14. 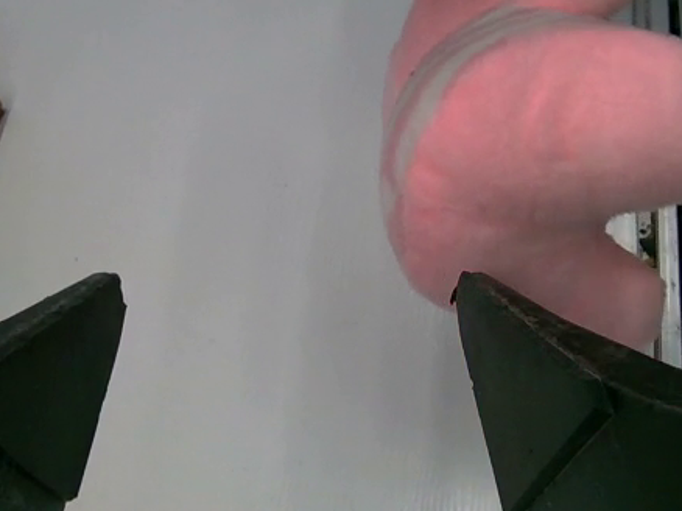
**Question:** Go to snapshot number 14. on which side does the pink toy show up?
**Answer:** Right

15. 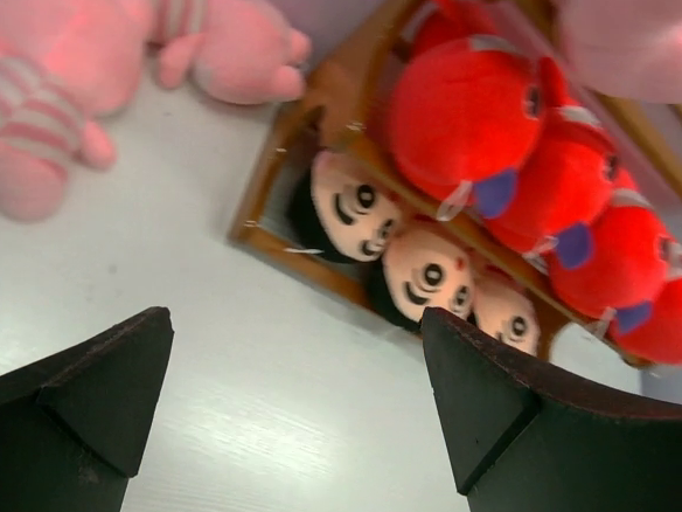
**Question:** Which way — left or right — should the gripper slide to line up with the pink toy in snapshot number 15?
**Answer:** Left

